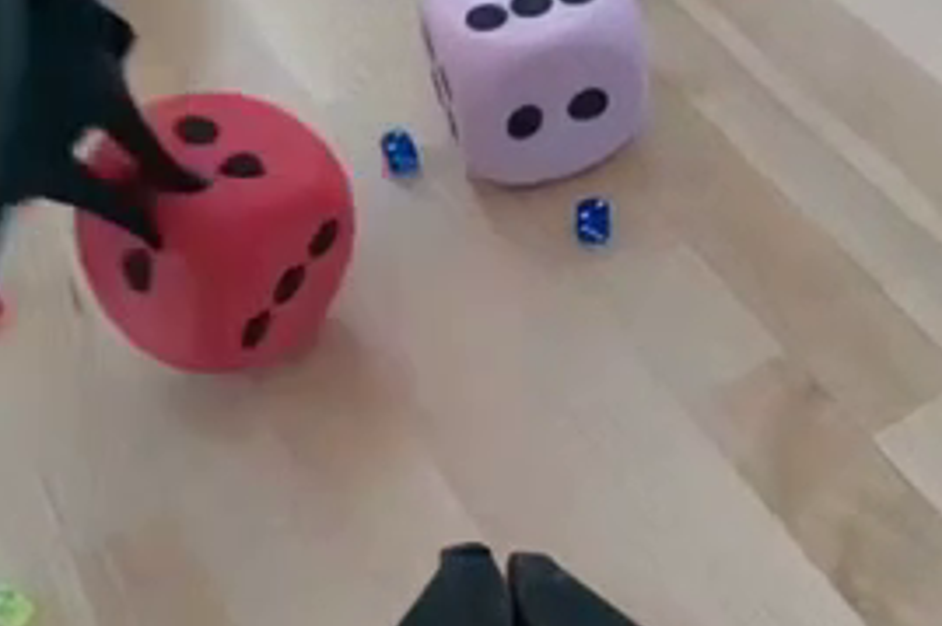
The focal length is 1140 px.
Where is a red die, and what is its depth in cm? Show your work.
Position in the image: (222, 232)
Endpoints: (148, 356), (293, 117)
Size in pixels = sqrt((293 - 148)^2 + (356 - 117)^2) = 280 px
Physical size ≈ 10.7 cm
Distance = focal length * physical size / size in pixels = 1140 * 10.7 / 280 = 43.6 cm
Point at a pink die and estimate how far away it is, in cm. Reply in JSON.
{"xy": [530, 47], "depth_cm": 44.4}
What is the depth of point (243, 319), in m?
0.427
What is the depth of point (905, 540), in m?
0.393
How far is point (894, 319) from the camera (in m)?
0.439
